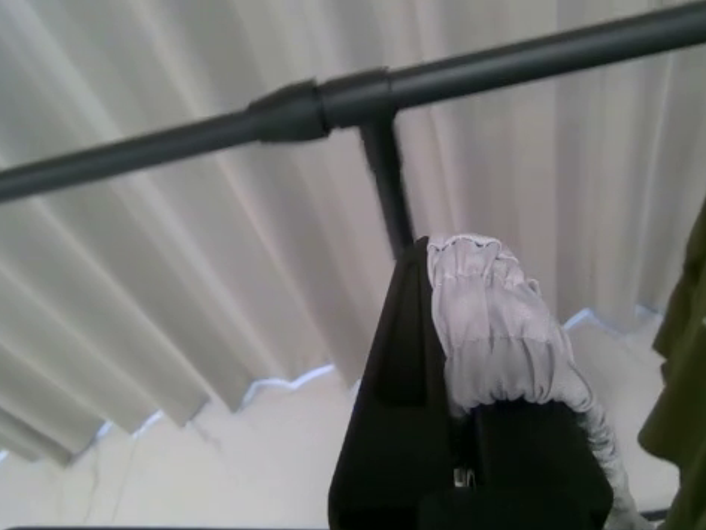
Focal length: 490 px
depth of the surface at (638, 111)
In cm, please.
95.1 centimeters.
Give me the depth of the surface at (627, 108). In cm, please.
95.6 centimeters.
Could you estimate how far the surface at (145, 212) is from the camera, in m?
1.110 meters.
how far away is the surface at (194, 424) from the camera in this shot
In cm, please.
154.0 centimeters.
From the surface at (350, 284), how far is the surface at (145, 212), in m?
0.519 meters.
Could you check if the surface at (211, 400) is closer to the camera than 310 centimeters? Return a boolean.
True
